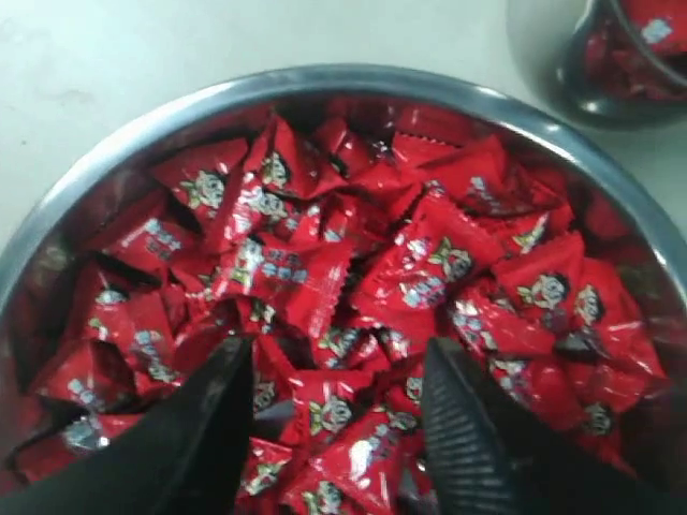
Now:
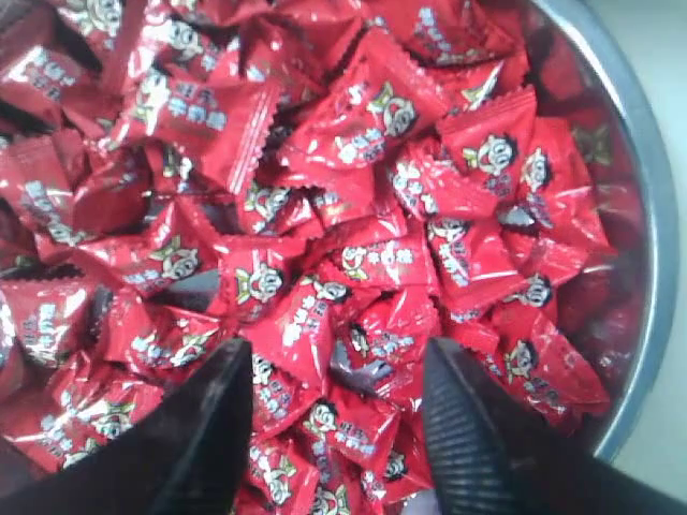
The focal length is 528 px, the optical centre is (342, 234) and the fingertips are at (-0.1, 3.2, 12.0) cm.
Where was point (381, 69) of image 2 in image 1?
[439, 225]
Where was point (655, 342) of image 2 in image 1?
out of view
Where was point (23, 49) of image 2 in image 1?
[141, 221]
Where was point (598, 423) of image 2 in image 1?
out of view
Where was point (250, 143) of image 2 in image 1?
[327, 293]
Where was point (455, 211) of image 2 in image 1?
[514, 347]
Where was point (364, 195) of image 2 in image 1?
[427, 333]
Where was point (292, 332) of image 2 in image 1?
[361, 460]
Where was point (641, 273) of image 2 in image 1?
out of view
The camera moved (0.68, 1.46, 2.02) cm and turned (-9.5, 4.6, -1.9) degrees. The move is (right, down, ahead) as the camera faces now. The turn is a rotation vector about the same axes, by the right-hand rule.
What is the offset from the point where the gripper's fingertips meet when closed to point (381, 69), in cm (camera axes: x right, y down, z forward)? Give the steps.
Match in image 1: (439, 225)
Lens distortion: small
Without the rotation = (439, 225) rotated by (9.5, -4.6, 1.9) degrees = (399, 140)
Disparity in y = 140 - 69 = 71 px
Pixels from centre = 140 - 234 = -94 px
Depth = (focal length * move down - pixels from centre * move ahead) / disparity = (528 * 1.46 - (-94) * 2.02) / 71 = (770.88 - (-189.88)) / 71 = 960.76 / 71 = 13.5 cm
Right of the camera = (x - centre x) * depth / focal length = (381 - 342) * 13.5 / 528 = 1.0 cm
Down from the camera = (y - centre y) * depth / focal length = (69 - 234) * 13.5 / 528 = -4.2 cm
Offset = (right, down, depth) - fingertips = (1.0, -4.2, 13.5) - (-0.1, 3.2, 12.0) = (1.1, -7.4, 1.5) cm
If I closed now, would that point be between the fingertips? no
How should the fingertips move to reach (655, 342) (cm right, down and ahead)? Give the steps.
Match in image 1: out of view, so can't triangulate
Estimated depth ~ 15.1 cm
Right of the camera ~ 8.8 cm
Down from the camera ~ 3.1 cm
Offset = (right, down, depth) - fingertips = (8.8, 3.1, 15.1) - (-0.1, 3.2, 12.0) = (8.9, -0.1, 3.1) cm
If I closed now, would that point be between the fingertips? no
